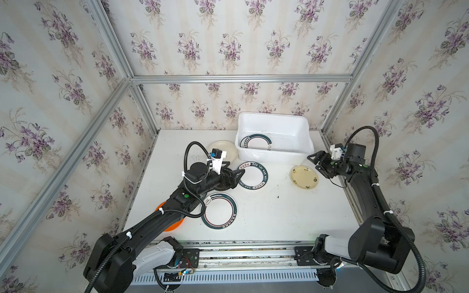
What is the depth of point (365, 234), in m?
0.42
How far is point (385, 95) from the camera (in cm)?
81.7
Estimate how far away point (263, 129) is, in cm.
120.2
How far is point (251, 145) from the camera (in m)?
1.14
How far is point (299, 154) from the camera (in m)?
0.96
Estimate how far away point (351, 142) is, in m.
1.04
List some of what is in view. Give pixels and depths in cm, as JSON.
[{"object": "aluminium frame", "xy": [349, 78], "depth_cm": 98.8}]
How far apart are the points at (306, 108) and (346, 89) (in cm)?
23.7
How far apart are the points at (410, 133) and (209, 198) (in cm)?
89.8
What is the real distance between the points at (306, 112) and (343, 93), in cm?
23.2
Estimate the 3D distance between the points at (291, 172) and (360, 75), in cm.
63.8
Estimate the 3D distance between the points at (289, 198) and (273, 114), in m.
0.55
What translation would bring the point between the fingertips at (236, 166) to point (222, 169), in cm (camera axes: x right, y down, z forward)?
-5.9, 1.3, 2.1
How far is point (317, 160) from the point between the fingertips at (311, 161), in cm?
8.8
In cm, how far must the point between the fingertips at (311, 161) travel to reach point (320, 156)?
9.6
